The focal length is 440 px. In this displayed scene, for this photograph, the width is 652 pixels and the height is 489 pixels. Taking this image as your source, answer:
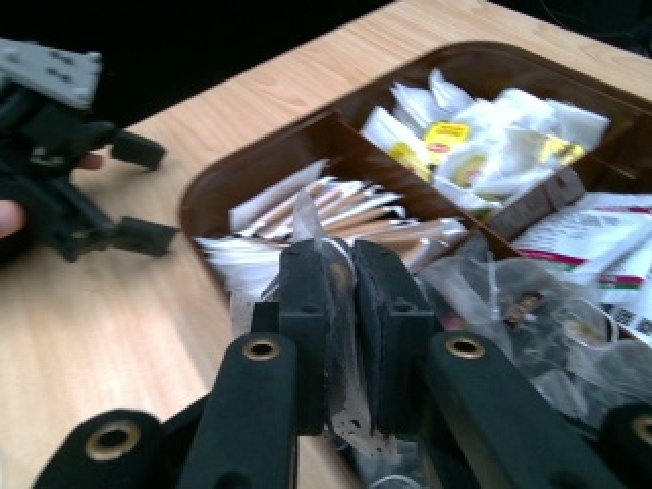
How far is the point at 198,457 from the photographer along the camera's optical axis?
49 mm

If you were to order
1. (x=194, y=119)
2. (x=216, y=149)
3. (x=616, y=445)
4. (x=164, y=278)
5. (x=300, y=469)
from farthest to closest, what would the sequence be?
(x=194, y=119) → (x=216, y=149) → (x=164, y=278) → (x=300, y=469) → (x=616, y=445)

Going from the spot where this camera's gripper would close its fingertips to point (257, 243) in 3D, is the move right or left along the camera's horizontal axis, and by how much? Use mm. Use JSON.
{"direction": "left", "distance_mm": 41}

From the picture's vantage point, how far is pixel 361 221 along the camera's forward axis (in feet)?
0.83

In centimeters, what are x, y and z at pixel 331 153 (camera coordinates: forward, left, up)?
(30.4, -0.3, 6.2)

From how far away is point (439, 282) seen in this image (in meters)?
0.20

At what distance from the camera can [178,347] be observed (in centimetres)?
25.9

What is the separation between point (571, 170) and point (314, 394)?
0.778ft

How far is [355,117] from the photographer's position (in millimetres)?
299

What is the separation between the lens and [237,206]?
27.2cm

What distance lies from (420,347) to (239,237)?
0.659 ft

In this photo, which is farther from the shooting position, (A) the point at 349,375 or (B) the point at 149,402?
(B) the point at 149,402

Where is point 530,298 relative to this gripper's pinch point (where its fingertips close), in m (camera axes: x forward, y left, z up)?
(0.085, -0.087, -0.017)

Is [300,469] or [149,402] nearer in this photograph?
[300,469]

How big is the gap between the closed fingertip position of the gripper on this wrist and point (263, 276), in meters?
0.12

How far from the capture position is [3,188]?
9.40 inches

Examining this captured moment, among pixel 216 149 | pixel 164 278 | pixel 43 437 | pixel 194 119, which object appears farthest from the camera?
pixel 194 119

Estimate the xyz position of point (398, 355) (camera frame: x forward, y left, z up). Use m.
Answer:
(0.078, -0.012, -0.019)

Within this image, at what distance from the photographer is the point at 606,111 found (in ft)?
0.90

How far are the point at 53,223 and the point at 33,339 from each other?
8.5 centimetres

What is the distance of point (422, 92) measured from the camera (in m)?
0.31

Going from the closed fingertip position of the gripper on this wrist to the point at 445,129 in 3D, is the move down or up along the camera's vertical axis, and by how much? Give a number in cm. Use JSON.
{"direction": "up", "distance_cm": 8.0}

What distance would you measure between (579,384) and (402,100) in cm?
20.4

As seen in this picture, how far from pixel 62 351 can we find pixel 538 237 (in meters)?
0.29

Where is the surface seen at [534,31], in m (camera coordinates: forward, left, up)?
(0.434, -0.199, 0.204)

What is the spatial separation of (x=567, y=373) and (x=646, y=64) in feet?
1.10
